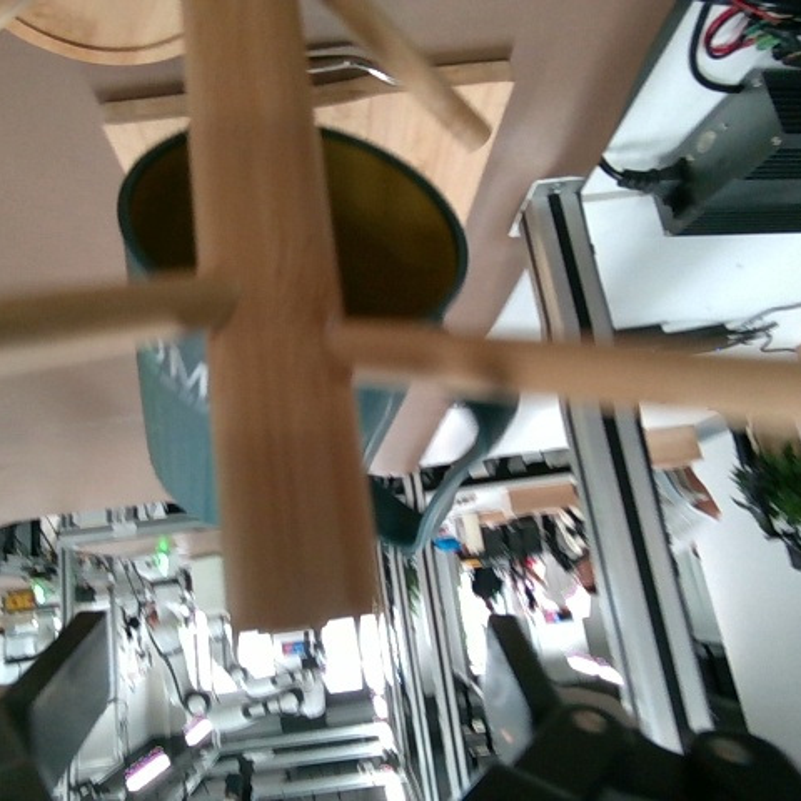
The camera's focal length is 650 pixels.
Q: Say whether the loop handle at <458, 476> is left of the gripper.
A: no
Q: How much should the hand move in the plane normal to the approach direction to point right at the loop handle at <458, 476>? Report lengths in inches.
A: 1.8 inches to the right, then 1.6 inches up
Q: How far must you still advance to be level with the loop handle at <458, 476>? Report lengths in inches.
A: 1.0 inches
